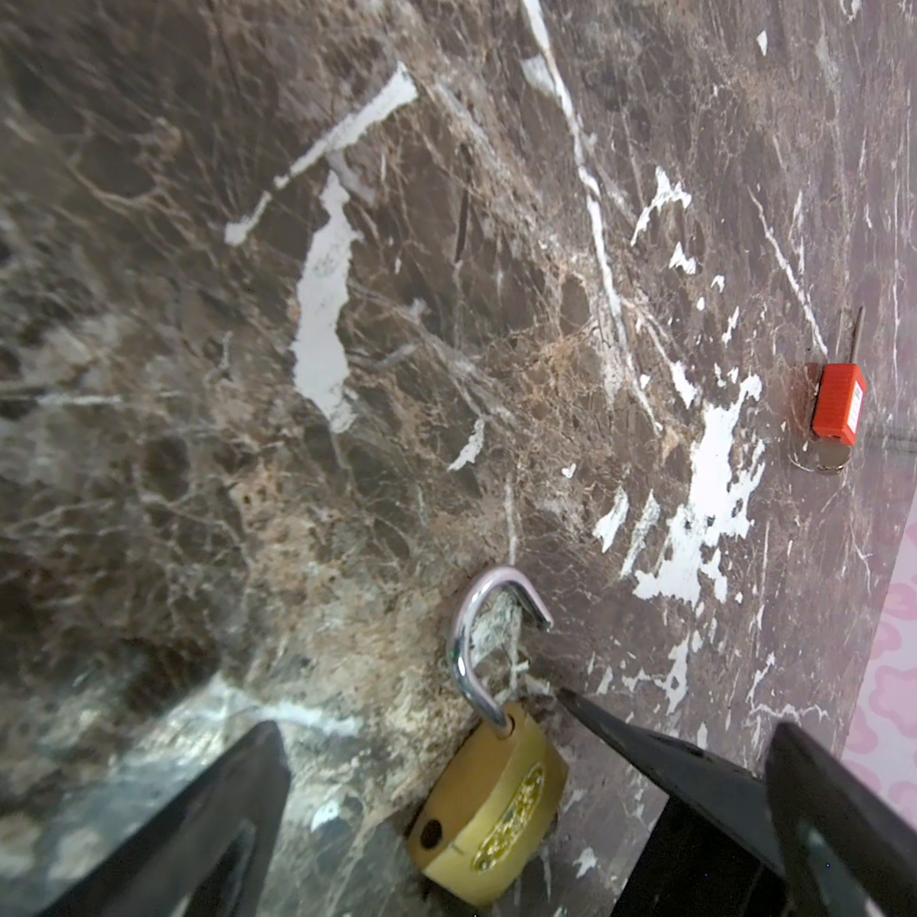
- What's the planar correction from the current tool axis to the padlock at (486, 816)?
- 0.8 cm to the left, 6.5 cm down
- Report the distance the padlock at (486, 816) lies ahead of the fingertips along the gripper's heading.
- 2.8 cm
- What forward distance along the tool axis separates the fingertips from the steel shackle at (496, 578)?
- 6.3 cm
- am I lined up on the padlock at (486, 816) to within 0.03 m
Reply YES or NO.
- NO
